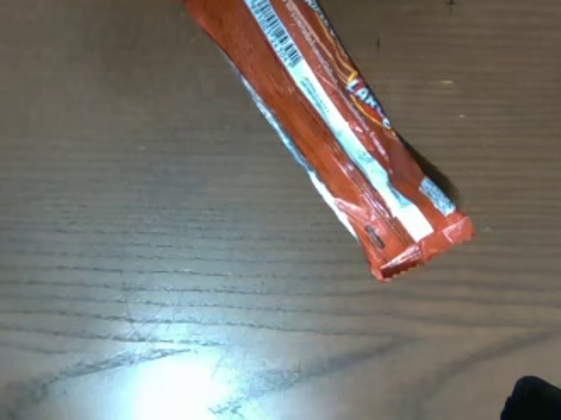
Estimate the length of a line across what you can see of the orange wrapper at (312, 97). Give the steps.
Physical size ≈ 4.5 cm
Edge pixels: (271, 124), (356, 69)
Apparent size = √((356 − 271)² + (124 − 69)²) = 101 px
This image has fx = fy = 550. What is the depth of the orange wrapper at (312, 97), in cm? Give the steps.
Distance = focal length × physical size ÷ apparent size = 550 × 4.5 ÷ 101 = 24.5 cm
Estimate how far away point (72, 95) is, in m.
0.239
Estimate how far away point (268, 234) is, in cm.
26.2
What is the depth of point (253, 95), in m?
0.248
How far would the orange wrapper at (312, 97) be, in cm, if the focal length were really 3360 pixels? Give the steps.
Distance = focal length × physical size ÷ apparent size = 3360 × 4.5 ÷ 101 = 149.7 cm
